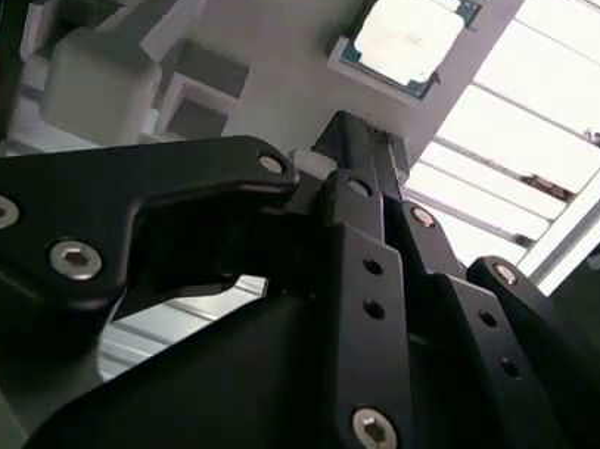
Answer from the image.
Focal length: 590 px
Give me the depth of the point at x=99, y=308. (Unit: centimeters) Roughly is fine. Around 7 cm
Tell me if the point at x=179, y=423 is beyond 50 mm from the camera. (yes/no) Yes
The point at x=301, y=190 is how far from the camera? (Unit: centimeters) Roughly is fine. Around 12 cm
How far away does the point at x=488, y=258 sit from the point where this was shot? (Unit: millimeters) Around 120 mm
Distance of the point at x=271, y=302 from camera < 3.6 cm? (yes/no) No
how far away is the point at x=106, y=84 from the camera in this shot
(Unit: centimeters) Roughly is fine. Around 16 cm
